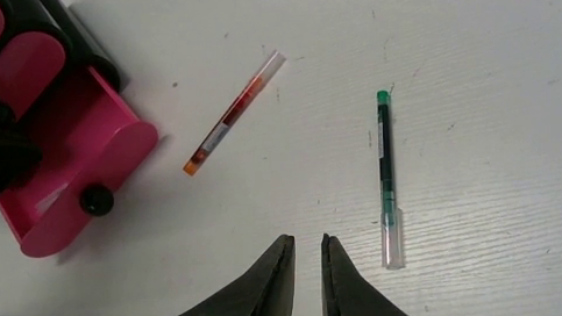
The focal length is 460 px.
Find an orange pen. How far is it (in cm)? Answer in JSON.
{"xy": [234, 114], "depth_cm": 42.6}
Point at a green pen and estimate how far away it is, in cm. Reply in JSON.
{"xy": [385, 172], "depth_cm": 34.9}
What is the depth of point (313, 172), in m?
0.38
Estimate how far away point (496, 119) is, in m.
0.33
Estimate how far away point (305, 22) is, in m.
0.43
